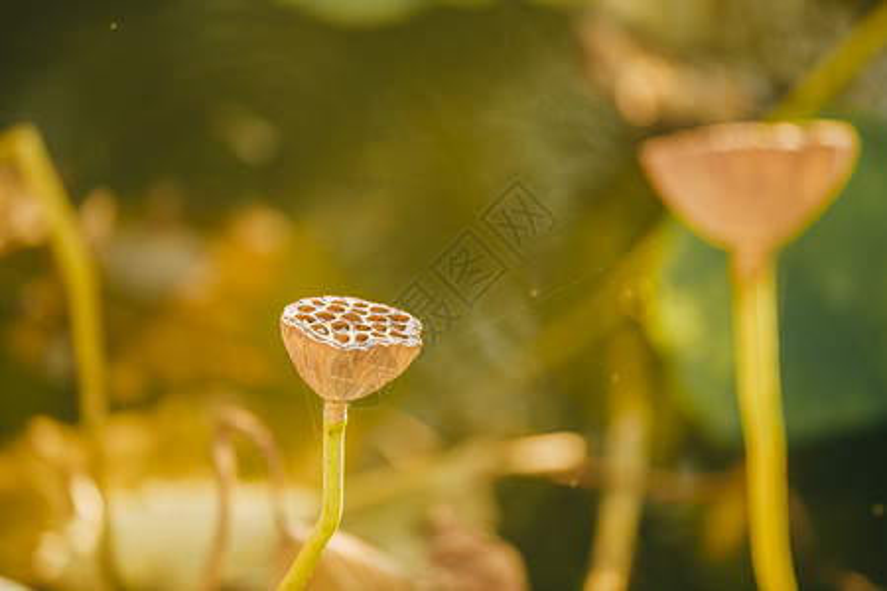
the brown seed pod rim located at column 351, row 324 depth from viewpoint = 75.9 cm
